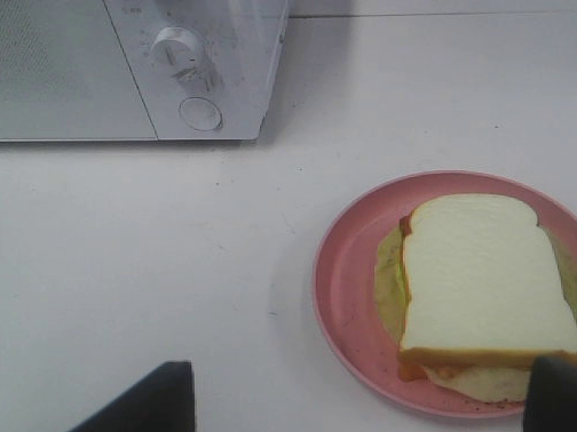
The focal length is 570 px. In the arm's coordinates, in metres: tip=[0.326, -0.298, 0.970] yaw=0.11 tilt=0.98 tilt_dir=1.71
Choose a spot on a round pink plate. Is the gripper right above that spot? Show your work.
Round pink plate: at (338, 302)
Going straight down, the gripper lands: below the picture
Offset right in the picture: about -0.019 m
Offset up in the picture: about 0.166 m
Picture right, in the arm's axes = (cos(yaw), sin(yaw)) = (cos(0.11), sin(0.11)) = (0.994, 0.110)
Picture up, in the arm's axes = (-sin(yaw), cos(yaw)) = (-0.110, 0.994)
Move = offset right * picture right + offset up * picture up = -0.019 * (0.994, 0.110) + 0.166 * (-0.110, 0.994) = (-0.037, 0.163) m
Goal = tip + move = (0.326, -0.298) + (-0.037, 0.163) = (0.289, -0.135) m
Length of the move = sqrt((-0.037)^2 + 0.163^2) = 0.167 m
Lined up (within 0.02 m)? 0.167 >= 0.02, so no
